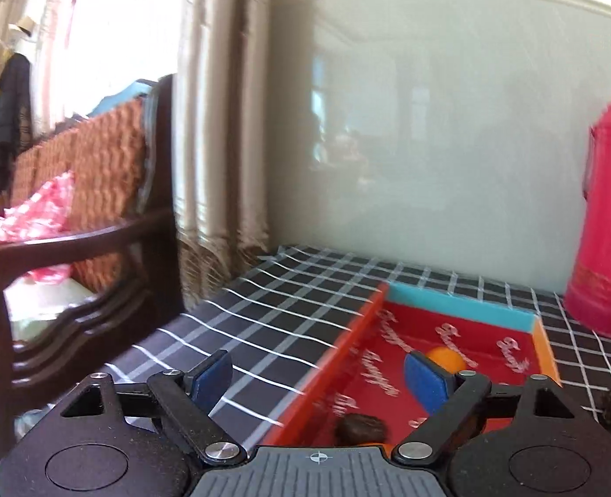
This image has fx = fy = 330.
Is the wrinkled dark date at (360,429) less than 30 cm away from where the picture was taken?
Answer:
yes
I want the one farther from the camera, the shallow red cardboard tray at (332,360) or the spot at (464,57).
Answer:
It would be the spot at (464,57).
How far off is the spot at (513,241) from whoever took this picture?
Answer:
Estimated at 46.9 cm.
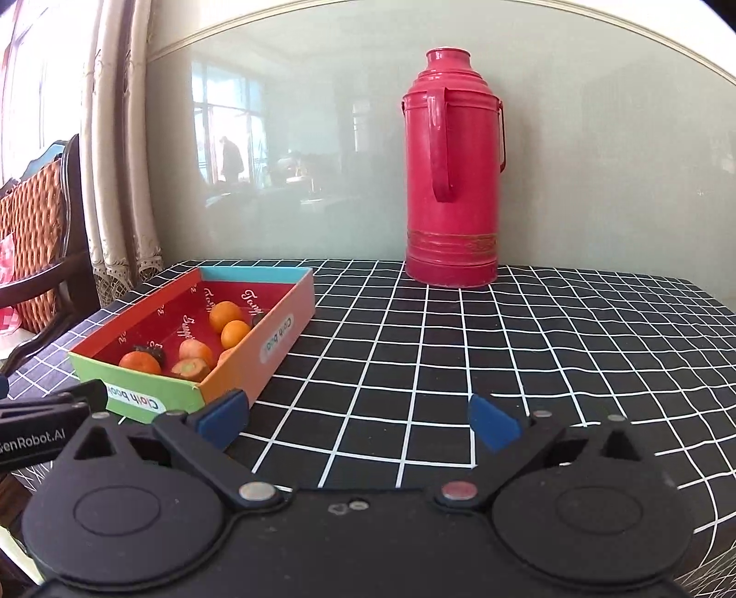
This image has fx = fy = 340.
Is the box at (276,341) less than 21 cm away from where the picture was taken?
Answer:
no
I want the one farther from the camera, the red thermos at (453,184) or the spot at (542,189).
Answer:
It would be the spot at (542,189).
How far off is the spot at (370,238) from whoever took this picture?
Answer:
Estimated at 62.3 cm.
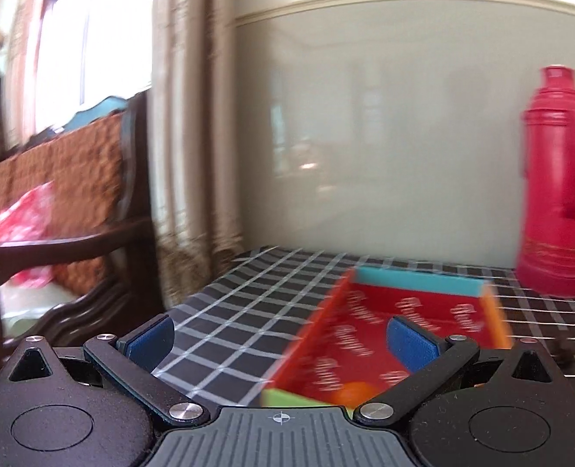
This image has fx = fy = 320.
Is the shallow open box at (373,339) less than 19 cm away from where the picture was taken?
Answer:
no
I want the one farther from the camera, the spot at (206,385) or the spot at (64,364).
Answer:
It would be the spot at (206,385).
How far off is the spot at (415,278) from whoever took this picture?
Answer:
Estimated at 35.3 cm.
